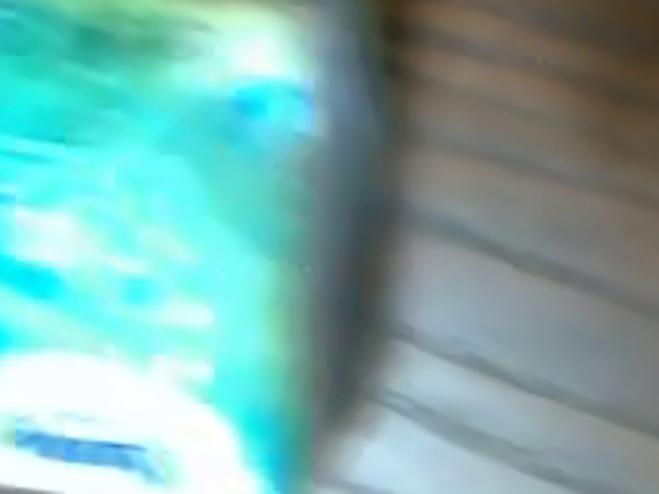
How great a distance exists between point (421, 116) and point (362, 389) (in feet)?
0.147

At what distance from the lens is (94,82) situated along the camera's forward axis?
4.90 inches

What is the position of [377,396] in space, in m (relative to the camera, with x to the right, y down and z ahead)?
(0.008, 0.023, 0.159)

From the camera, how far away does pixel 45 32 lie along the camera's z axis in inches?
4.91

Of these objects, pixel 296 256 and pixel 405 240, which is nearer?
pixel 296 256

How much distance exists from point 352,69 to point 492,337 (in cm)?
4.5

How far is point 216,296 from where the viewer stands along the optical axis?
5.03 inches

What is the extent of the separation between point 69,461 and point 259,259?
0.131ft

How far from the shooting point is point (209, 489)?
13.6 cm

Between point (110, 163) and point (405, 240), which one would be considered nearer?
point (110, 163)

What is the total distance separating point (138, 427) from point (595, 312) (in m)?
0.065

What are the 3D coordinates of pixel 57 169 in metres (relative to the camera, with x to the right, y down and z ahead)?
(-0.032, -0.009, 0.128)

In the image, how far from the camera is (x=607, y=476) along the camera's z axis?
153 mm

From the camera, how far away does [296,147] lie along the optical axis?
121 mm

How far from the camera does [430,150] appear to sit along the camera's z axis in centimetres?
14.4

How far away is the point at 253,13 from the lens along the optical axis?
0.387 feet

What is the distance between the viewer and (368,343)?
15.7 cm

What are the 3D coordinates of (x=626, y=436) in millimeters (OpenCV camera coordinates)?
(45, 29, 150)

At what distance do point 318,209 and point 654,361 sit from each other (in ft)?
0.184

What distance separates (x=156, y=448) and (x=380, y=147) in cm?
5.1
